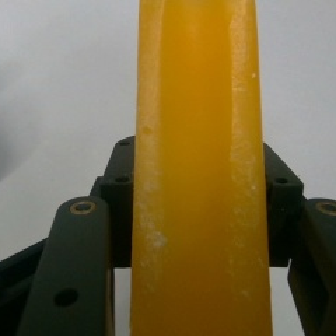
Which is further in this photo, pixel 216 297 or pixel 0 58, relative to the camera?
pixel 0 58

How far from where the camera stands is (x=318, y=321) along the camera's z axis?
6.8 centimetres

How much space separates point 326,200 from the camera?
0.259 feet

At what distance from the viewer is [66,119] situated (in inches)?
8.28

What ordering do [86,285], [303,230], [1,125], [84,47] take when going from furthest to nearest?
1. [84,47]
2. [1,125]
3. [303,230]
4. [86,285]

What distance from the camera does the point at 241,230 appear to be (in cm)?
7.1

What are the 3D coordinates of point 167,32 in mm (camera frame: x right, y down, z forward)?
(0, -36, 80)

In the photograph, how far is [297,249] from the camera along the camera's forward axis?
80 millimetres

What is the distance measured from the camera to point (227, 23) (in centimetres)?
8.1

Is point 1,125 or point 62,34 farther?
point 62,34

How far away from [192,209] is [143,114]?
0.090 ft

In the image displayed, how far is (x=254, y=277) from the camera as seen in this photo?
2.72 inches

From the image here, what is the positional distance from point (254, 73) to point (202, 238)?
0.04 meters

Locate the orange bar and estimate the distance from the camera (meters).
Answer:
(198, 174), 0.074 meters

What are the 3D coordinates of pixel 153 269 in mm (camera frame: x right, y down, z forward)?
(-3, 24, 70)

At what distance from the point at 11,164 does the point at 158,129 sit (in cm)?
15.8

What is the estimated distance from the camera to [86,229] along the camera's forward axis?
0.226 ft

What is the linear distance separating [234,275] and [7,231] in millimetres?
166
